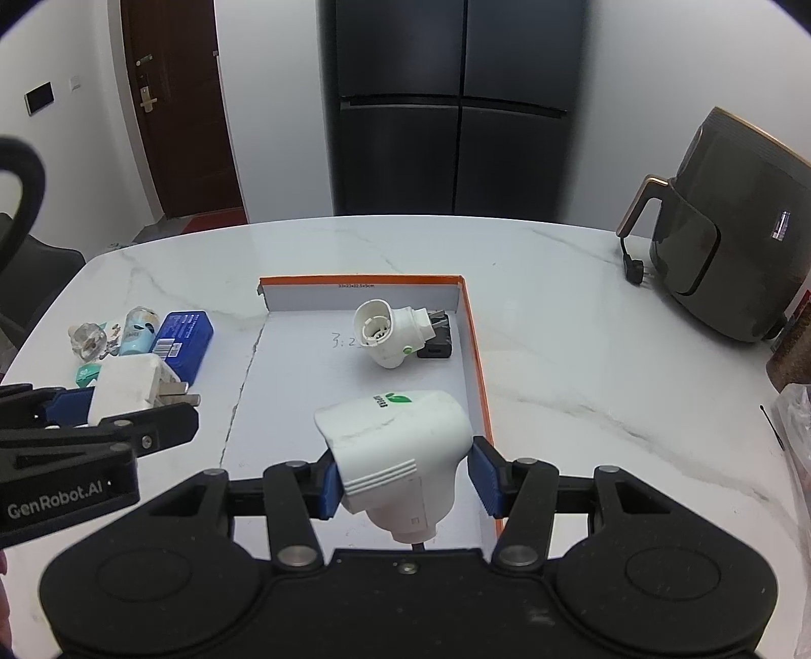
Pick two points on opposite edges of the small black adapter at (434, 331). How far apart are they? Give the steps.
Physical span ≈ 4.9 cm
Edge pixels: (434, 311), (434, 358)
Span in the image = 358 − 311 = 47 px
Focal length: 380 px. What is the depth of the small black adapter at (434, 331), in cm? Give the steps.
Distance = focal length × physical span / span in the image = 380 × 4.9 / 47 = 39.6 cm
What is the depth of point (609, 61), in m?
0.78
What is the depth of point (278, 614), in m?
0.04
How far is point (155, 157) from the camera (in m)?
1.80
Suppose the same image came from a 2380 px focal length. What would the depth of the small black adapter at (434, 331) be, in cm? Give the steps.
Distance = focal length × physical span / span in the image = 2380 × 4.9 / 47 = 248.1 cm
